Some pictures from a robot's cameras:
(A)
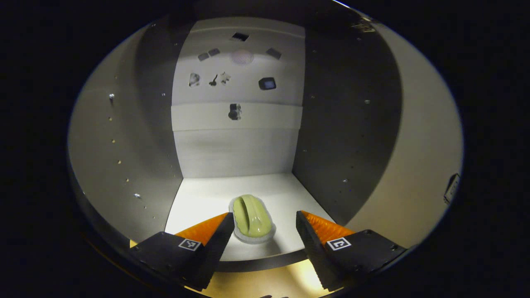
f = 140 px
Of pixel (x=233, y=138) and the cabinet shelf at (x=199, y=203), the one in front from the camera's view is the cabinet shelf at (x=199, y=203).
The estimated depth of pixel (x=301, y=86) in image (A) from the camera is 339 mm.
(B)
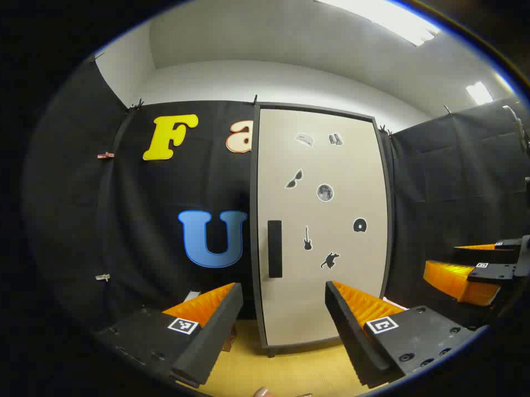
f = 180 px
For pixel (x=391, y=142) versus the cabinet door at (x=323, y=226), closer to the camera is the cabinet door at (x=323, y=226).
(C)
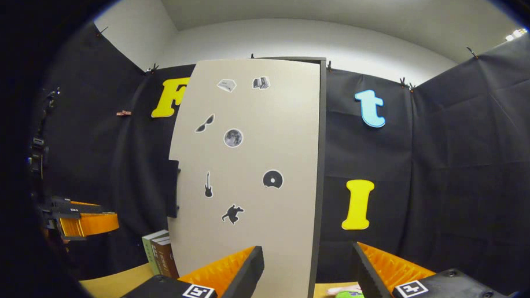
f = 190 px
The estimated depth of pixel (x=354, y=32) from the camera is 1166 mm.
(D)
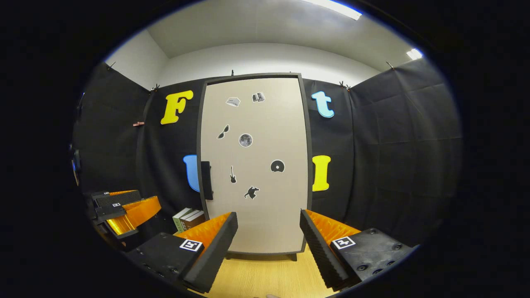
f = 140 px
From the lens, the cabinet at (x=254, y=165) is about 421 mm away.
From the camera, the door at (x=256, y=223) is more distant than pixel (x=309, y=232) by 312 mm.
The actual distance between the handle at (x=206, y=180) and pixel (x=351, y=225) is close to 1345 mm.
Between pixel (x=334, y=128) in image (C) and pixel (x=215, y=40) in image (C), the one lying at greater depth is pixel (x=215, y=40) in image (C).
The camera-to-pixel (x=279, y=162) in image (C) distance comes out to 425 mm.
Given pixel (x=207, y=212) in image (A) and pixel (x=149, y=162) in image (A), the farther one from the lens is pixel (x=207, y=212) in image (A).
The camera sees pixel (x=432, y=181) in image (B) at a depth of 775 mm.
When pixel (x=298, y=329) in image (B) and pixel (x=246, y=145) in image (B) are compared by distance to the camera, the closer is pixel (x=298, y=329) in image (B).
